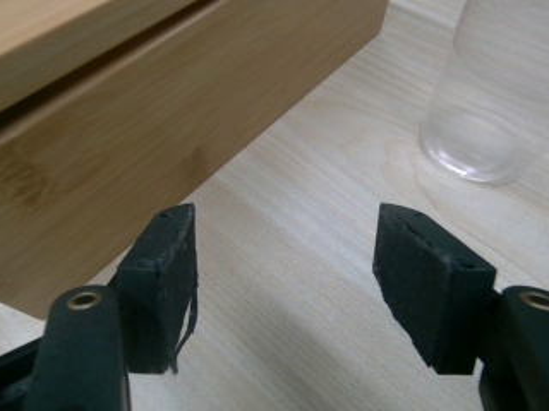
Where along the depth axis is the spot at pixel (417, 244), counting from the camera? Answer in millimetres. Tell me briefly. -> The spot at pixel (417, 244) has a depth from the camera of 80 millimetres.
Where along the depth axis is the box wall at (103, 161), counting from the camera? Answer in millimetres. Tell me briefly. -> The box wall at (103, 161) has a depth from the camera of 115 millimetres.
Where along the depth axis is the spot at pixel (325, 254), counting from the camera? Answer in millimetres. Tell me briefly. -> The spot at pixel (325, 254) has a depth from the camera of 152 millimetres.
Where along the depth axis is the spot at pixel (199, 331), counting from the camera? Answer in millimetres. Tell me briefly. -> The spot at pixel (199, 331) has a depth from the camera of 136 millimetres.
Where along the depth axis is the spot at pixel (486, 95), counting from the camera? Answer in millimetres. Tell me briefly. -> The spot at pixel (486, 95) has a depth from the camera of 133 millimetres.
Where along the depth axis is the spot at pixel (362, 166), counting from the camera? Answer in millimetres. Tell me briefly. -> The spot at pixel (362, 166) has a depth from the camera of 174 millimetres.
